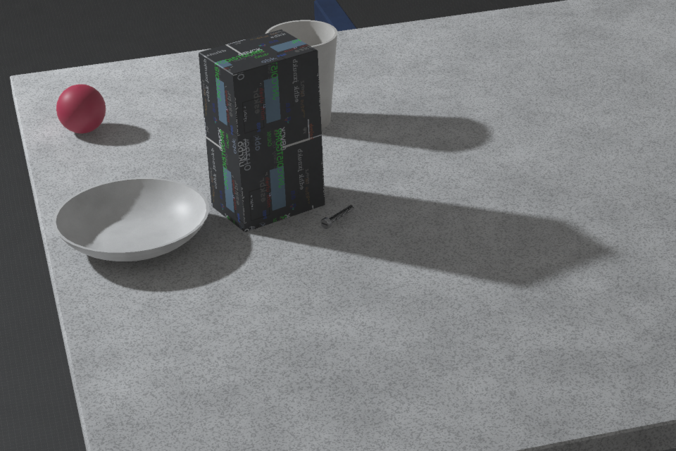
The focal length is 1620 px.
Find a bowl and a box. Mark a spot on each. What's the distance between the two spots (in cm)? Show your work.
Bowl: pixel (131, 218), depth ≈ 168.6 cm
Box: pixel (263, 128), depth ≈ 161.9 cm
Offset in the image plane ≈ 16.6 cm
Depth offset = 168.6 − 161.9 = 6.7 cm
Total distance = √(offset in the image plane² + depth offset²) = √(16.6² + 6.7²) = 17.9 cm
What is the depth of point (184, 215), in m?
1.671
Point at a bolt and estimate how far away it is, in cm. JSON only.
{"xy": [329, 220], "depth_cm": 165.4}
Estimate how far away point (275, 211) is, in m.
1.670
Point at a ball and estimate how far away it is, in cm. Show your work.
Position in the image: (81, 108)
Edge pixels: (56, 108), (105, 108)
Size in the image = 105 − 56 = 49 px
Actual size ≈ 5.5 cm
Distance = focal length × actual size ÷ size in the image = 1620 × 5.5 ÷ 49 = 181.8 cm
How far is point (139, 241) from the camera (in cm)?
164.4
